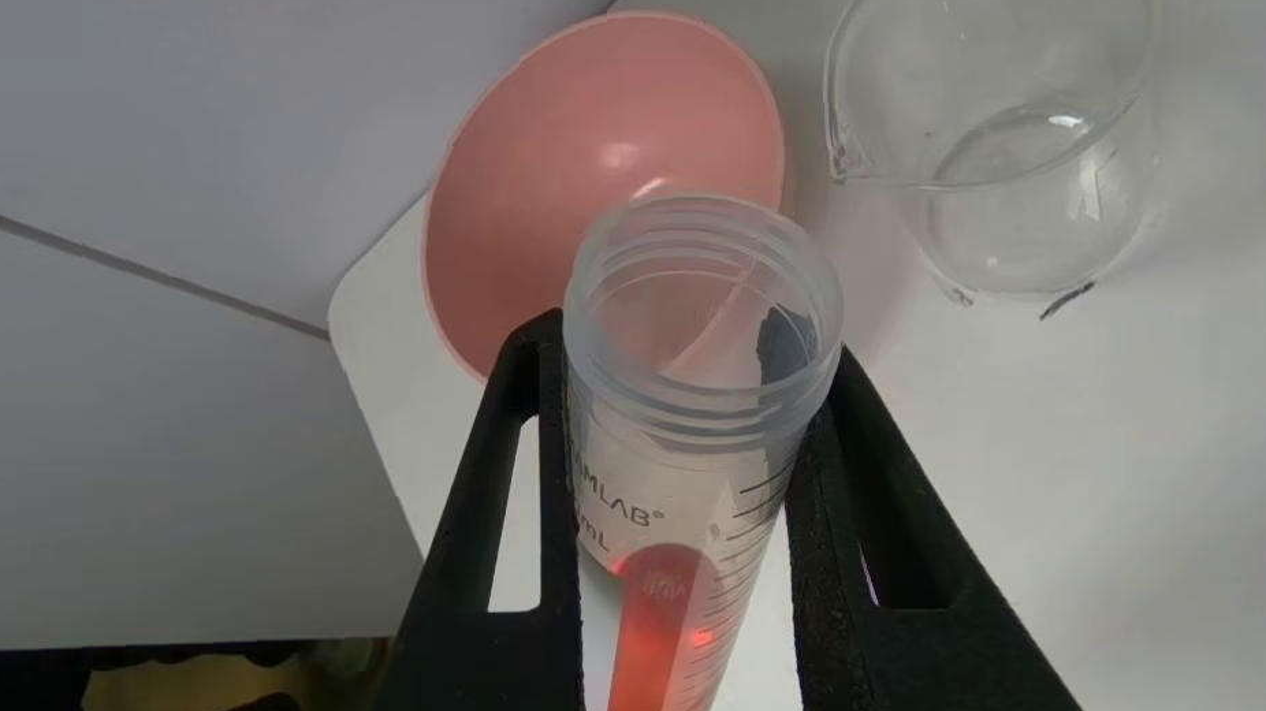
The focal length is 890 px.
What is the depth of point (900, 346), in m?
0.33
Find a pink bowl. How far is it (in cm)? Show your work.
Pixel: (628, 114)
Opposite edges: (424, 259), (758, 69)
Size in the image = sqrt((758 - 424)^2 + (259 - 69)^2) = 384 px
True size ≈ 14.6 cm
Distance from the camera = focal length * true size / size in the image = 890 * 14.6 / 384 = 33.8 cm
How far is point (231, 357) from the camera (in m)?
0.50
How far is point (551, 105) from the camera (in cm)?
35.8
